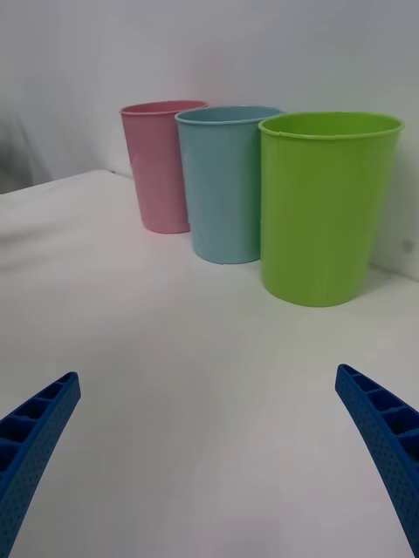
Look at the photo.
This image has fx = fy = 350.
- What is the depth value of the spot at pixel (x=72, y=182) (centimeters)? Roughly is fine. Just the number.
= 100
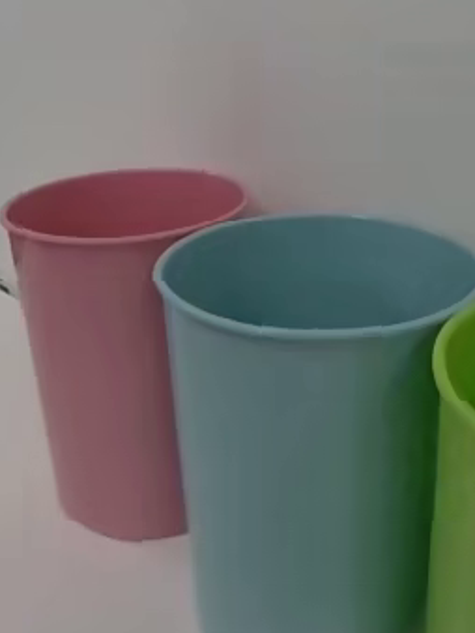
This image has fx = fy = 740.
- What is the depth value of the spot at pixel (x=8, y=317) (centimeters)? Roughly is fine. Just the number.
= 84
